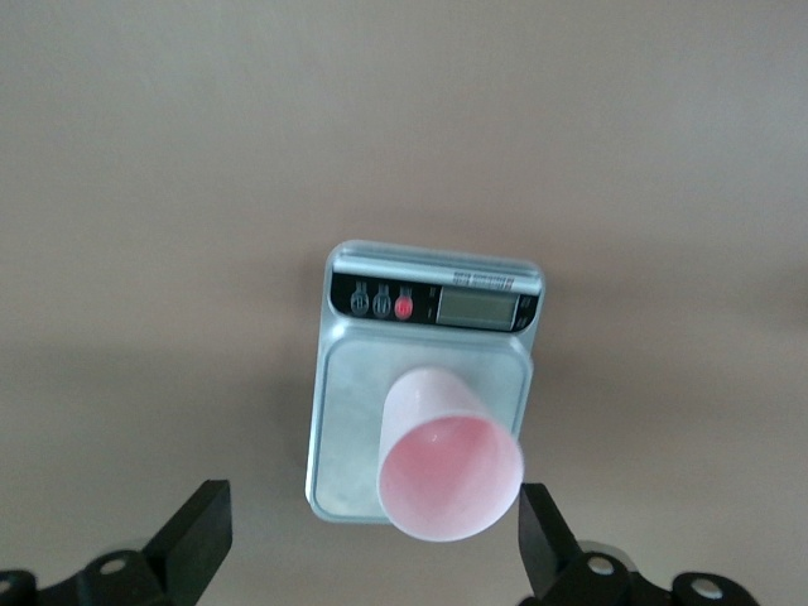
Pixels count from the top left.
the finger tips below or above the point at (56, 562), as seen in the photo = above
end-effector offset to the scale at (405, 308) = right by 0.01m, up by 0.05m, forward by 0.17m
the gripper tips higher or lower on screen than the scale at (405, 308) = lower
